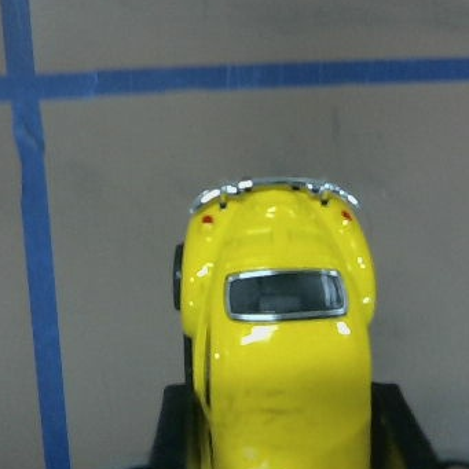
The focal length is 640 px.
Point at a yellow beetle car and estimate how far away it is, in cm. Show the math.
Pixel: (275, 290)
Edges: (190, 349), (369, 348)
Size in the image = √((369 - 190)² + (349 - 348)²) = 179 px
Actual size ≈ 4.1 cm
Distance from the camera = focal length × actual size / size in the image = 640 × 4.1 / 179 = 14.7 cm
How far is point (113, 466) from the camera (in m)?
0.27
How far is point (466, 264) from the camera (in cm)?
28.0
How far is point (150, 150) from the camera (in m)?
0.25
